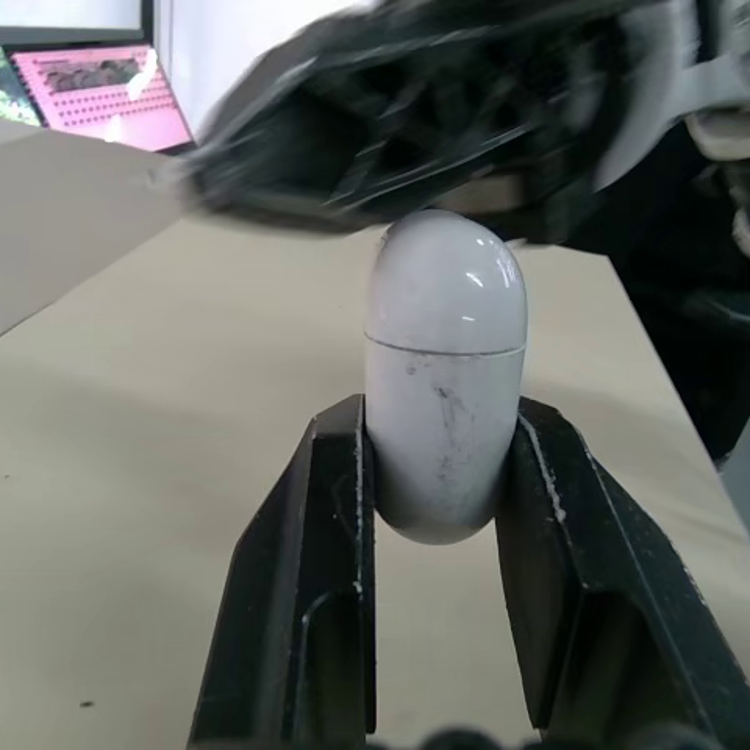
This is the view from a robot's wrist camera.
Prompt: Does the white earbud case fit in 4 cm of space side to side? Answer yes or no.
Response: Yes

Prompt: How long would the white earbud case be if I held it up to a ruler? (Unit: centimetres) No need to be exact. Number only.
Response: 4

